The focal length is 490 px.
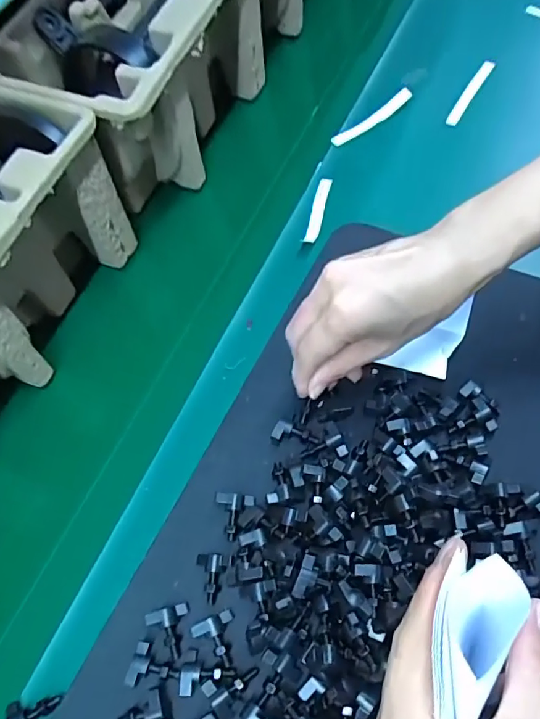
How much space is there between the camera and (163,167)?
49.2cm

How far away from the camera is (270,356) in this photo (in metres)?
0.388

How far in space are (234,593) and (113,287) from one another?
0.299m

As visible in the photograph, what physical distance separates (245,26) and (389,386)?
0.350 metres

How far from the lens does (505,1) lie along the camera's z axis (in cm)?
56.7

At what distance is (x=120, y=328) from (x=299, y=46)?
1.182 feet

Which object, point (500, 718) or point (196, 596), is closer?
point (500, 718)

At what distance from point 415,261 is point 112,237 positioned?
10.52 inches

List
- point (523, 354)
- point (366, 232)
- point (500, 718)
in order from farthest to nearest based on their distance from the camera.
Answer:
point (366, 232) → point (523, 354) → point (500, 718)

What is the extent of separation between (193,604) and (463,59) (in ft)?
1.784

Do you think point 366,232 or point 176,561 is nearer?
point 176,561

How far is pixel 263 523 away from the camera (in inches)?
12.04

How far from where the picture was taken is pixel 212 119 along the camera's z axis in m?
0.549

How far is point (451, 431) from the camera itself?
325 mm

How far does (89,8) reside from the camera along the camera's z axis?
0.473 m

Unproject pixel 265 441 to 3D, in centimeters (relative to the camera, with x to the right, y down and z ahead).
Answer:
(-0.2, 6.3, 35.2)

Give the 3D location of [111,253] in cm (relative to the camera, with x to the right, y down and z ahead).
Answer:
(-12.8, -7.6, 46.1)

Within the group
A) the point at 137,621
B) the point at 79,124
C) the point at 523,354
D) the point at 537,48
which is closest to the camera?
the point at 137,621

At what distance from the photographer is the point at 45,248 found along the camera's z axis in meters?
0.432

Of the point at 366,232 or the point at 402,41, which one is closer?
the point at 366,232

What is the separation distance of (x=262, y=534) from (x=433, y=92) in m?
0.439

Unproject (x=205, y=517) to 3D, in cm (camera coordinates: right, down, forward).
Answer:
(-4.4, 11.2, 32.8)

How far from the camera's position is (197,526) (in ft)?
1.065
